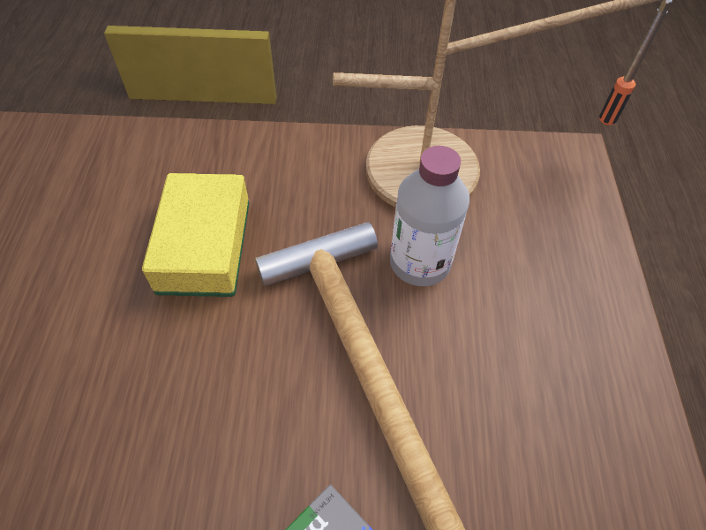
The distance separating the sponge at (x=198, y=236) and the hammer at (x=367, y=361) is roughly 7.3 inches.
Relative to the camera, the bottle at (x=429, y=218) sits at a depth of 17.4 inches.
The distance between the camera and the sponge at (x=198, y=236) comes out to 19.5 inches.
From the lens, the screwdriver at (x=627, y=82) is about 20.5 inches away.
